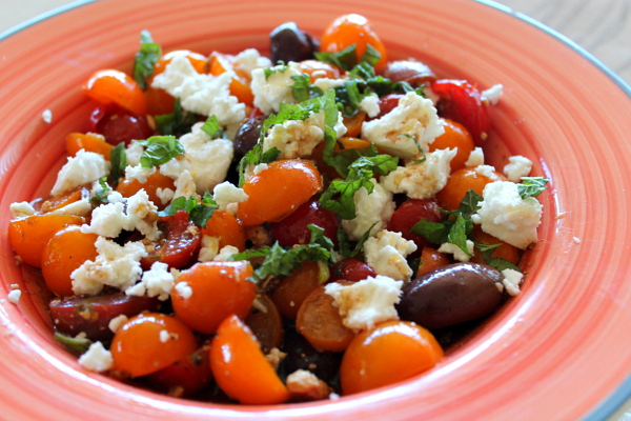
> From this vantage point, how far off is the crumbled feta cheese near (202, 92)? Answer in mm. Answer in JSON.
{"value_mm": 210}
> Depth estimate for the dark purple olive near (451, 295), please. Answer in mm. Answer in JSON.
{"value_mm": 164}
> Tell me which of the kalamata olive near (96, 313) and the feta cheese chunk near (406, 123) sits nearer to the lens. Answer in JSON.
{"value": "kalamata olive"}
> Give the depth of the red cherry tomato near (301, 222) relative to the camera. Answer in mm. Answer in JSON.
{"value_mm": 175}
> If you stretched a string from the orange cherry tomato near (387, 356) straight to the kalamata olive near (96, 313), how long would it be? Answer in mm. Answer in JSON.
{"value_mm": 67}
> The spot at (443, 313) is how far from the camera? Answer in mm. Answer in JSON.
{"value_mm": 165}
